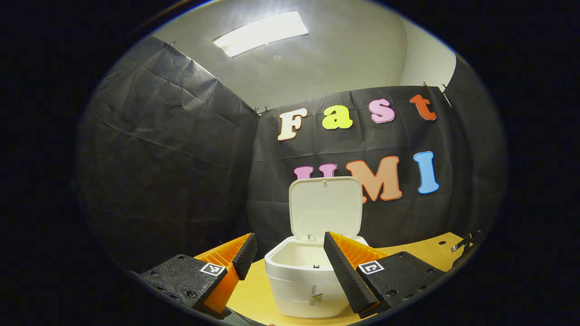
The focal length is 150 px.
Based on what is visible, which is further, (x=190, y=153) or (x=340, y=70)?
(x=340, y=70)

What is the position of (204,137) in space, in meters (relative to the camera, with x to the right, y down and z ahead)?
(-0.464, -0.164, 0.672)

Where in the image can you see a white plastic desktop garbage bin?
(301, 285)

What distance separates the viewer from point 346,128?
0.901 m

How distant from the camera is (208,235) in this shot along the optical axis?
0.636 meters

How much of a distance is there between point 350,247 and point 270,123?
1.194 meters

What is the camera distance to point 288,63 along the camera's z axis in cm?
150.6

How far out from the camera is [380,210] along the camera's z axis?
0.681 m

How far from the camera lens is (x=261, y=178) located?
42.55 inches

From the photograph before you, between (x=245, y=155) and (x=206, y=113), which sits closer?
(x=206, y=113)

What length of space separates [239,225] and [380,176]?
1029 mm

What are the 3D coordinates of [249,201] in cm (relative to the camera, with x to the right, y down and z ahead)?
(-32.0, 33.3, 107.3)

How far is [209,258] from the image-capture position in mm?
72

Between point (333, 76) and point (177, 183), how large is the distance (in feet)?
7.455

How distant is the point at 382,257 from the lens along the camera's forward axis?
0.065 metres

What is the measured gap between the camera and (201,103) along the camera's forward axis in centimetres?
61.5

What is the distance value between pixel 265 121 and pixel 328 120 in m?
0.549

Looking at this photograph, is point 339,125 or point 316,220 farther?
point 339,125
